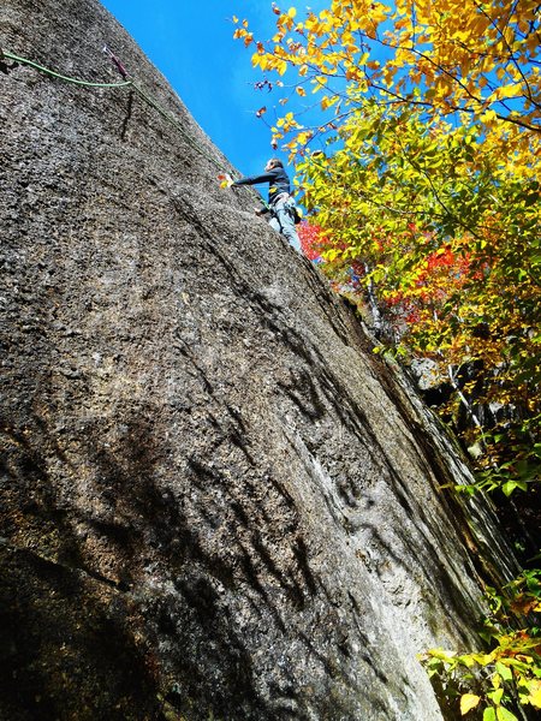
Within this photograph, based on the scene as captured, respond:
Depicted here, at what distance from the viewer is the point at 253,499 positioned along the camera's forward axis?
2.98 m

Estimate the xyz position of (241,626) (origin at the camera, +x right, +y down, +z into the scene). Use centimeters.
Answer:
(-17, 149, 242)

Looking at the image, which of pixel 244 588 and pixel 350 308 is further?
pixel 350 308

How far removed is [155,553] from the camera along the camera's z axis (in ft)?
7.72

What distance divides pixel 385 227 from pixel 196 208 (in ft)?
8.21

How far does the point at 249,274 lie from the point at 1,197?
265 centimetres

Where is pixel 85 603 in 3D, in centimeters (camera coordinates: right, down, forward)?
(-85, 112, 198)

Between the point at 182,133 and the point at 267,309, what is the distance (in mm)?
4683

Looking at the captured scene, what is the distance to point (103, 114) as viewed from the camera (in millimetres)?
5465

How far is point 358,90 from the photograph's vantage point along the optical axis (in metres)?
4.81

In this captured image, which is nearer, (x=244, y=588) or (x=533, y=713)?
(x=244, y=588)

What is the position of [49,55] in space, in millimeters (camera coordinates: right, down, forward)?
(-2675, -3696, 5238)

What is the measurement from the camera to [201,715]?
79.5 inches

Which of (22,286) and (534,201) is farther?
(534,201)

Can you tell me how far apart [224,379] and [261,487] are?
0.93 metres

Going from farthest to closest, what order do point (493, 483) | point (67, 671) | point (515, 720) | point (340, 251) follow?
1. point (340, 251)
2. point (493, 483)
3. point (515, 720)
4. point (67, 671)

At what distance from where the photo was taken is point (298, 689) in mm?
2410

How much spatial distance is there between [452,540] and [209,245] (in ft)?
15.3

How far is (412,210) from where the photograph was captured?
5266 millimetres

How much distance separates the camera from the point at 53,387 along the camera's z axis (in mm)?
2592

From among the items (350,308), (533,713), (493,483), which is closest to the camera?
(493,483)

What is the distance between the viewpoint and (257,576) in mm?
2682

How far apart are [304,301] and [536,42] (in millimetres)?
3603
